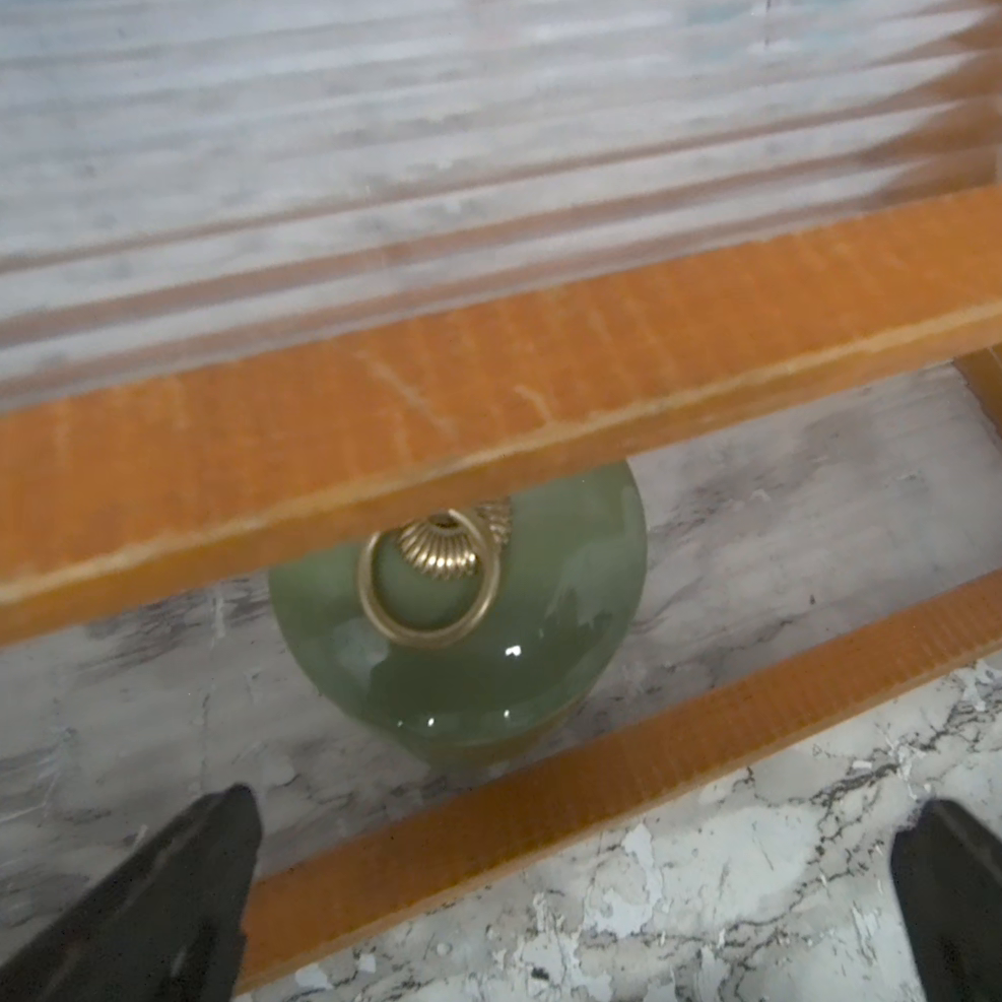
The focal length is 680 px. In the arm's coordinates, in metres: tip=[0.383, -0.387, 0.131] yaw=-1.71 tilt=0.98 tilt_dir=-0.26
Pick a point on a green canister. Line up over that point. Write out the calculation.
Green canister: at (463, 630)
Where the gripper would land: (512, 828)
Gap right in the picture ≈ -0.016 m
Gap up in the picture ≈ 0.028 m
Picture right, in the arm's axes = (cos(yaw), sin(yaw)) = (cos(-1.71), sin(-1.71)) = (-0.139, -0.990)
Picture up, in the arm's axes = (-sin(yaw), cos(yaw)) = (0.990, -0.139)
Move = gap right × picture right + gap up × picture up = -0.016 × (-0.139, -0.990) + 0.028 × (0.990, -0.139) = (0.030, 0.012) m
New position = tip + move = (0.383, -0.387) + (0.030, 0.012) = (0.413, -0.375) m
Length of the move = √(0.030² + 0.012²) = 0.032 m
Lined up before the move (within 0.02 m)? 0.032 ≥ 0.02, so no
